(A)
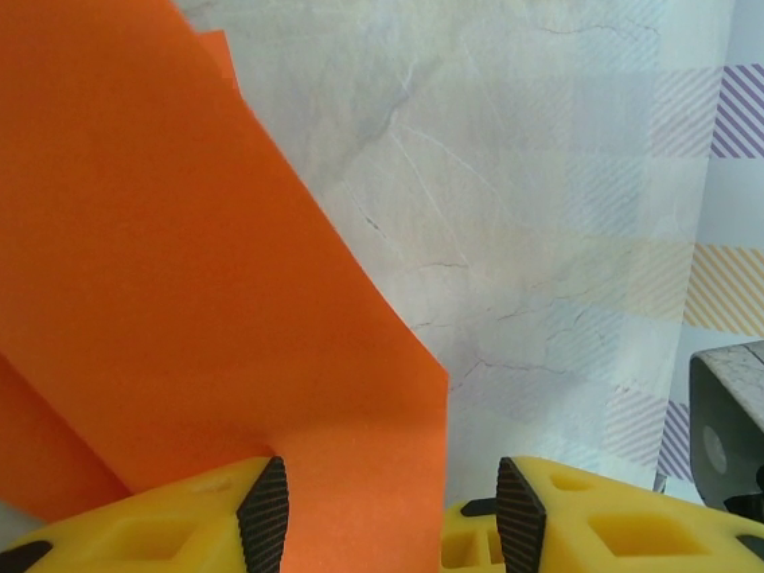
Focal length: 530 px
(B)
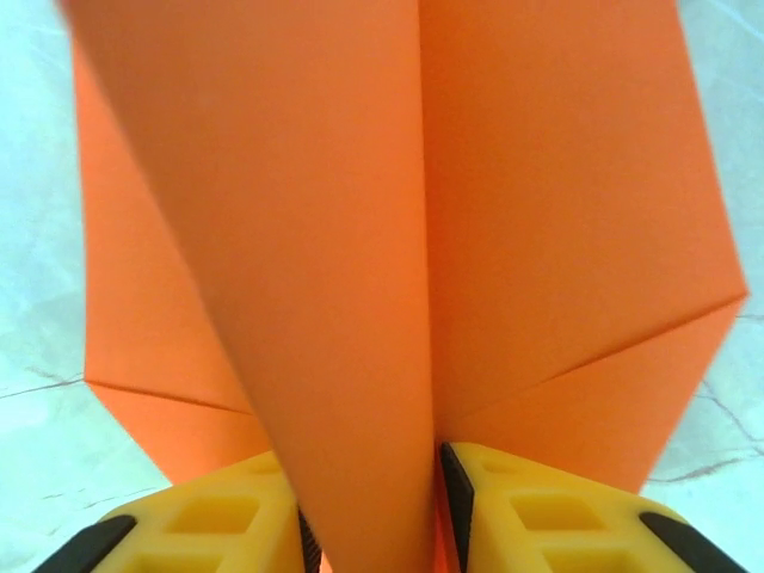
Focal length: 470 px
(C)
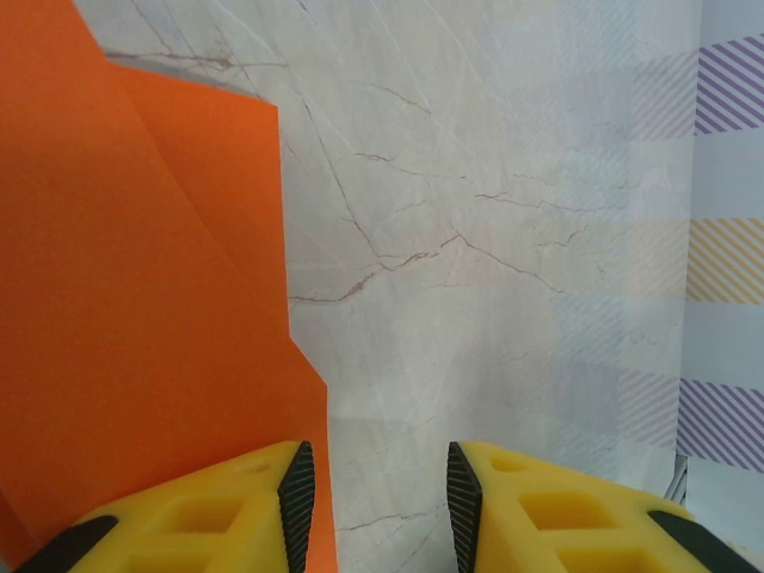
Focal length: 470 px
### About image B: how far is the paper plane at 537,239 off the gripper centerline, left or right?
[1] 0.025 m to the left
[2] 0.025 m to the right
2

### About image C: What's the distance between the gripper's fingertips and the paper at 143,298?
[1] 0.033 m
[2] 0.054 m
2

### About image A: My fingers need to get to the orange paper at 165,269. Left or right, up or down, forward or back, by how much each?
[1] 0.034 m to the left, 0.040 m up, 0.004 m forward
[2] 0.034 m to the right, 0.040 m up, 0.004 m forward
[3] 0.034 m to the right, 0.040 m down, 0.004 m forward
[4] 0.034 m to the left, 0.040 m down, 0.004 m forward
1

